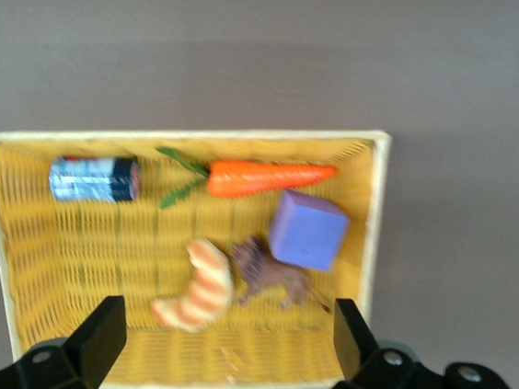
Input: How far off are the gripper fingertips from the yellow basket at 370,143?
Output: roughly 247 mm
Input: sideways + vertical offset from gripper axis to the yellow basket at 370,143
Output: 126 mm to the right / 70 mm up
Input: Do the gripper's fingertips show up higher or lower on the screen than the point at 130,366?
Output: higher
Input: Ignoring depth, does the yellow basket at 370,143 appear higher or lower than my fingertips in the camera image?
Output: higher
